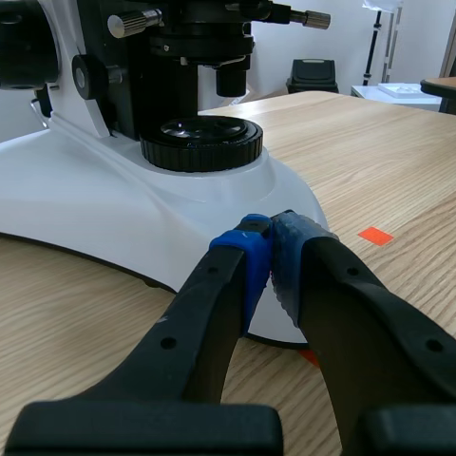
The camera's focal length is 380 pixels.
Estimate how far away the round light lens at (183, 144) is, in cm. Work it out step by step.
True span ~ 6.1 cm
Edges: (141, 146), (262, 141)
Span in the image = sqrt((262 - 141)**2 + (146 - 141)**2) = 121 px
Depth = focal length * true span / span in the image = 380 * 6.1 / 121 = 19.2 cm
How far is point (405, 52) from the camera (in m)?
2.416
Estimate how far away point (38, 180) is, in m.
0.222
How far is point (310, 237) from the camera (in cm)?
12.7
